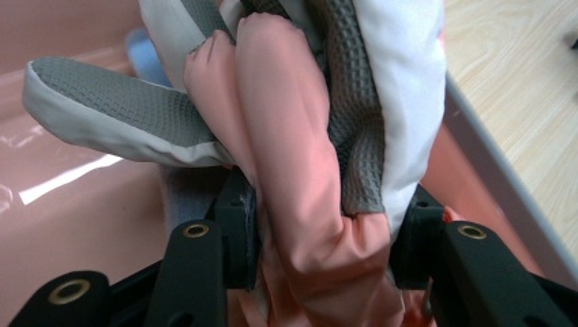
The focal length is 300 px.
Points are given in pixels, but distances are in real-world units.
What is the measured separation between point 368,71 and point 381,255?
0.04m

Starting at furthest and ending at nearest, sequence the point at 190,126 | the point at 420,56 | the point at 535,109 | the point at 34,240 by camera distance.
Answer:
the point at 535,109 > the point at 34,240 > the point at 190,126 > the point at 420,56

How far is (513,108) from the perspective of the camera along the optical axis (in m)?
0.28

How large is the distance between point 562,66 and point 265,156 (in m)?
0.43

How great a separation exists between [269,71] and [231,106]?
1.5 centimetres

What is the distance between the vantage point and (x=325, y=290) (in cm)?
7.5

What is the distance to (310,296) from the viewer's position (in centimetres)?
7.6

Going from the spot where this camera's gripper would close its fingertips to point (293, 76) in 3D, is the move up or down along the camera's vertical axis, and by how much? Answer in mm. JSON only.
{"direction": "up", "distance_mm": 28}

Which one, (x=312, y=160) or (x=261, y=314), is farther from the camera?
(x=261, y=314)

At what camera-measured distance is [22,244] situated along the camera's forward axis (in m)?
0.13

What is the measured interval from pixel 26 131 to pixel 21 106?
1.3 centimetres

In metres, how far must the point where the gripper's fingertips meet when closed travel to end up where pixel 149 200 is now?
0.09

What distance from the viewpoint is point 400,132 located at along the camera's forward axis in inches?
2.64

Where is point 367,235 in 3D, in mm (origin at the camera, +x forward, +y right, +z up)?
(71, 19, -17)

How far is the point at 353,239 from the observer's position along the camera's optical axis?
7.2 cm

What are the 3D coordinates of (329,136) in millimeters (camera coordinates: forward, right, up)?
(76, 10, 7)

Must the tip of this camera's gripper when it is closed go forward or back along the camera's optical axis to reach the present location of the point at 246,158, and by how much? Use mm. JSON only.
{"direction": "back", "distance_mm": 34}

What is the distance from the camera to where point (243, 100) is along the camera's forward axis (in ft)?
0.24

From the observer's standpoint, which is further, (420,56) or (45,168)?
(45,168)

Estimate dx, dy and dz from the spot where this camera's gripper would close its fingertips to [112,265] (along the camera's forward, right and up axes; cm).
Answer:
(2.7, -9.4, -4.1)

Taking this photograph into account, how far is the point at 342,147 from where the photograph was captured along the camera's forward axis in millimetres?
77

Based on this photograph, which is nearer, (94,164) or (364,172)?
(364,172)

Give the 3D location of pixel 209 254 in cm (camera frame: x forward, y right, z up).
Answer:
(6.1, -1.6, -1.9)

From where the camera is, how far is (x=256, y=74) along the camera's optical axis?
0.232 ft

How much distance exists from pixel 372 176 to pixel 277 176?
0.02 meters

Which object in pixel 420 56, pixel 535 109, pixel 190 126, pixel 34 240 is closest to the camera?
pixel 420 56
